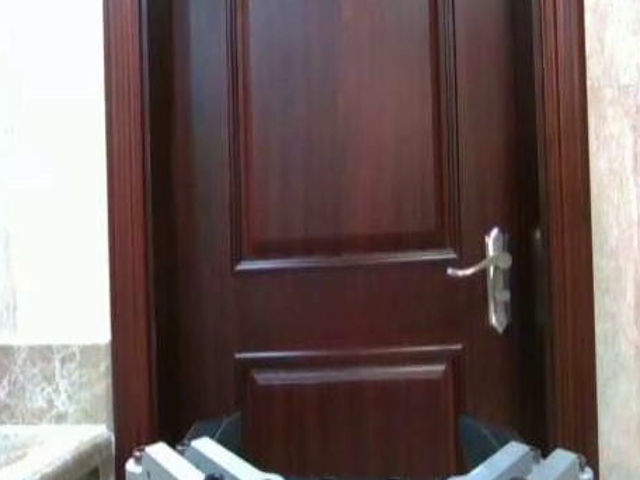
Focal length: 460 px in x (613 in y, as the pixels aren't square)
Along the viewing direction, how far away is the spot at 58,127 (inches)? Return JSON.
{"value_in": 35.2}
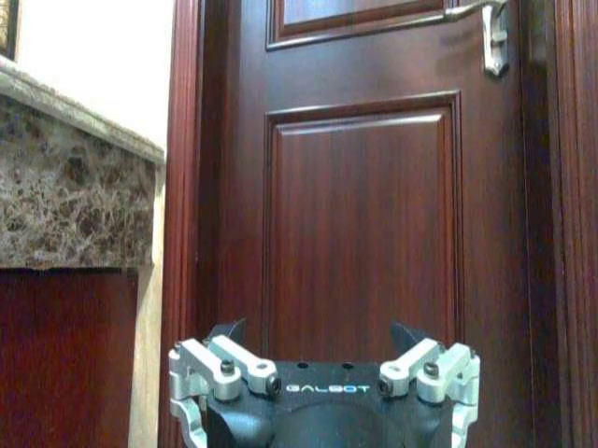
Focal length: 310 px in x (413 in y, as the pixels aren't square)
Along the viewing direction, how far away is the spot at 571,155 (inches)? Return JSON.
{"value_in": 20.1}
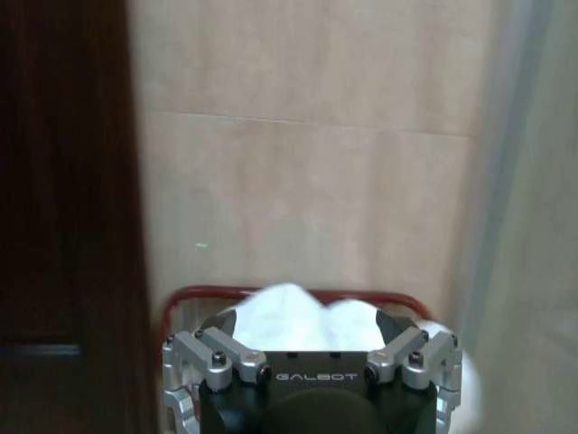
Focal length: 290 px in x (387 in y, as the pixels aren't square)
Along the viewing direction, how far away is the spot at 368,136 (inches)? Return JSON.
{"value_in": 19.1}
